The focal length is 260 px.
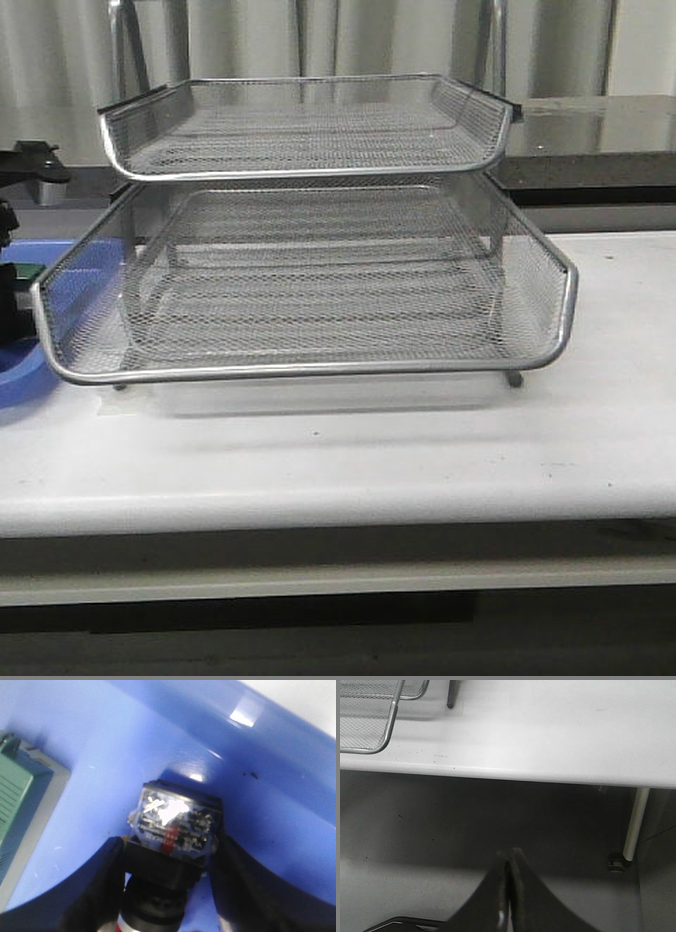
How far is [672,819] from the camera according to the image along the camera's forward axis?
0.685 m

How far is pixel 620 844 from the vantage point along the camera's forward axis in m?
1.087

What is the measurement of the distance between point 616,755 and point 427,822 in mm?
938

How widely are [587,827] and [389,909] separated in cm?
87.1

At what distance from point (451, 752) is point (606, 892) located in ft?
2.936

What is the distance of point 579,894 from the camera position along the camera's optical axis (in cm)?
102.4

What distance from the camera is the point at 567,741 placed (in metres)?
0.399

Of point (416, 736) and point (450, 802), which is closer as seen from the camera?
point (416, 736)

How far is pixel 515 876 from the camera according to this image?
8.7 cm

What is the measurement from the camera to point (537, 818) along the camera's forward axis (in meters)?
1.139

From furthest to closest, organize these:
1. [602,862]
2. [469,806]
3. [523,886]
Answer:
[469,806] → [602,862] → [523,886]

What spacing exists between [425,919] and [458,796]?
0.517m

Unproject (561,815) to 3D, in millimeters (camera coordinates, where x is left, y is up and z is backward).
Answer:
(-242, -67, -1139)

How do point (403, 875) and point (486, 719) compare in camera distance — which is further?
point (403, 875)

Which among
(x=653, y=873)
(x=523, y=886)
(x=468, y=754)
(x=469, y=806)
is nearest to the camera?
(x=523, y=886)

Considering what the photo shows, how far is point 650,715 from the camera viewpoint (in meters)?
0.414

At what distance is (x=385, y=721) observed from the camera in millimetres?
421

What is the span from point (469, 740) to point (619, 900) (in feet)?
2.997

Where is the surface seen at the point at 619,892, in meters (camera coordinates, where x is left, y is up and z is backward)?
(-0.443, -0.358, -1.016)

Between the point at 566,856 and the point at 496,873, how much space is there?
1040mm

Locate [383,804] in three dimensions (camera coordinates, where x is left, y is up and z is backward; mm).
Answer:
(563, -24, -1192)

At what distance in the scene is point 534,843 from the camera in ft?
3.614

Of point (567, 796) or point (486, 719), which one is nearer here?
point (486, 719)
